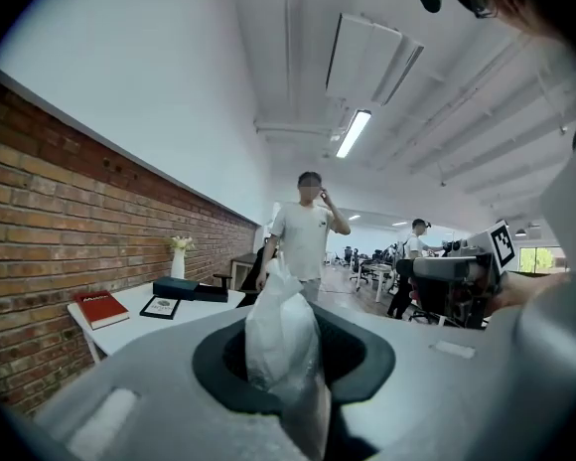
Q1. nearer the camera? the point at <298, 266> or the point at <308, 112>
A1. point at <298, 266>

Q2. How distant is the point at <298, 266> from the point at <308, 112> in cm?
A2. 253

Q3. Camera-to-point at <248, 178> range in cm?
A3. 213

